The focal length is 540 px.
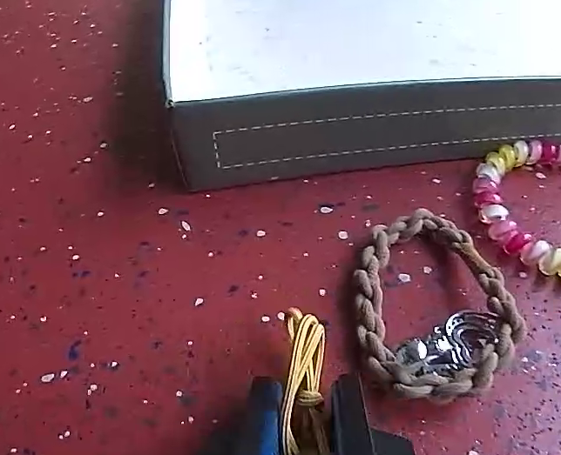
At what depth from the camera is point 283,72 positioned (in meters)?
0.23

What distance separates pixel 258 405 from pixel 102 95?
177mm

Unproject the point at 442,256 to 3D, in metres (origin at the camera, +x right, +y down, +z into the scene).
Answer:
(0.050, 0.009, 0.161)

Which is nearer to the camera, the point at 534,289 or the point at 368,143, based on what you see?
the point at 534,289

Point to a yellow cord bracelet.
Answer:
[305, 356]

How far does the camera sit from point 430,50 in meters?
0.23

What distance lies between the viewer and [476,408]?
12.7 centimetres

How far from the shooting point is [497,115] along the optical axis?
0.17 meters

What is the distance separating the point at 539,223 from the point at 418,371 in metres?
0.07

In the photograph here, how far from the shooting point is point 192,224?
17.5 centimetres

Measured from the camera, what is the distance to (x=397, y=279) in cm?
15.6

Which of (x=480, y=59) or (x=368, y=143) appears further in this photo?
(x=480, y=59)

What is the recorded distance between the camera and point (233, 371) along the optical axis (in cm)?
13.9

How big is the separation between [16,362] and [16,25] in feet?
0.81

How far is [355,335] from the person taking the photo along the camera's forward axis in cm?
14.4

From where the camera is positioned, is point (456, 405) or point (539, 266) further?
point (539, 266)

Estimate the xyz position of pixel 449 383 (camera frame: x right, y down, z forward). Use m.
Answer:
(0.042, 0.039, 0.127)

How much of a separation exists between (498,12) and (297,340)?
228 mm
